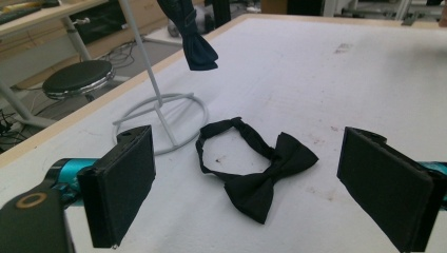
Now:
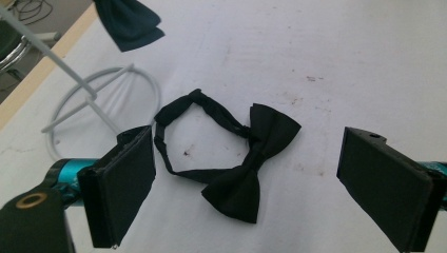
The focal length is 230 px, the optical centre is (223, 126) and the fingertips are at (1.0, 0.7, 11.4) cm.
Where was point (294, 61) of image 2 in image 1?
[322, 114]
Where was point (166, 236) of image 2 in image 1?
[184, 217]
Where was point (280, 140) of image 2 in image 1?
[299, 164]
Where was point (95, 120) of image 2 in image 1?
[155, 123]
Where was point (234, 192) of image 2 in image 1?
[251, 193]
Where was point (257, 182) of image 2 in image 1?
[272, 191]
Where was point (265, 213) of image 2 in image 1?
[273, 218]
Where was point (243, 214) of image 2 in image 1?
[254, 213]
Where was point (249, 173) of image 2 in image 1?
[267, 180]
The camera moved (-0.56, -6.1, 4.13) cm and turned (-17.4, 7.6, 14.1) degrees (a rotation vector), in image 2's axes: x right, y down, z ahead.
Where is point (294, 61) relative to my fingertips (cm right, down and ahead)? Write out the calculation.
In image 1: (322, 114)
Lens distortion: small
Corrected for the turn = (322, 114) rotated by (17.4, -7.6, -14.1) degrees = (279, 22)
Shift in y = 22 − 61 = -39 px
Pixels from centre = 22 − 126 = -104 px
Depth = (focal length × move down − pixels from centre × move ahead) ÷ shift = (230 × (-6.1) − (-104) × 4.13) ÷ (-39) = (-1403 − (-429.52)) ÷ (-39) = -973.48 ÷ (-39) = 25.0 cm
Right of the camera = (x − centre x) × depth ÷ focal length = (294 − 223) × 25.0 ÷ 230 = 7.7 cm
Down from the camera = (y − centre y) × depth ÷ focal length = (61 − 126) × 25.0 ÷ 230 = -7.1 cm
From the fingertips = (right, down, depth) − fingertips = (7.7, -7.1, 25.0) − (1.0, 0.7, 11.4) = (6.7, -7.8, 13.6) cm
Would closing now pinch that exact spot? no
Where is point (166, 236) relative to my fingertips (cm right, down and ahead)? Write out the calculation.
In image 1: (184, 217)
Lens distortion: small
Corrected for the turn = (184, 217) rotated by (17.4, -7.6, -14.1) degrees = (170, 155)
Shift in y = 155 − 236 = -81 px
Pixels from centre = 155 − 126 = 29 px
Depth = (focal length × move down − pixels from centre × move ahead) ÷ shift = (230 × (-6.1) − 29 × 4.13) ÷ (-81) = (-1403 − 119.77) ÷ (-81) = -1522.77 ÷ (-81) = 18.8 cm
Right of the camera ≈ -4.8 cm
Down from the camera ≈ 9.1 cm
From the fingertips = (right, down, depth) − fingertips = (-4.8, 9.1, 18.8) − (1.0, 0.7, 11.4) = (-5.8, 8.4, 7.4) cm
Would closing now pinch that exact spot? no
